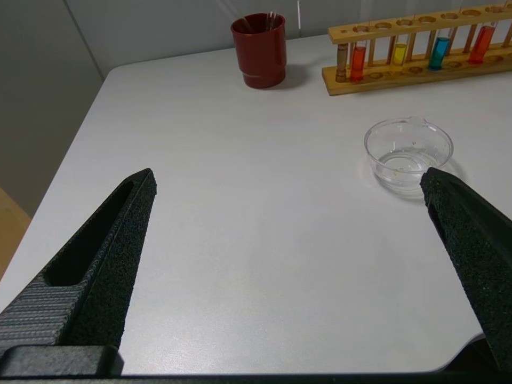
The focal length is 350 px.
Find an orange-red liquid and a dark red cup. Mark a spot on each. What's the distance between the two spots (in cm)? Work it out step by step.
Orange-red liquid: pixel (360, 49), depth ≈ 46.7 cm
Dark red cup: pixel (258, 43), depth ≈ 48.7 cm
Gap across the image ≈ 14.0 cm
Depth gap = 48.7 − 46.7 = 2.0 cm
Distance = √(gap across the image² + depth gap²) = √(14.0² + 2.0²) = 14.1 cm
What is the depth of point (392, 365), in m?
0.25
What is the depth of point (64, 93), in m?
0.73
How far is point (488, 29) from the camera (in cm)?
45.2
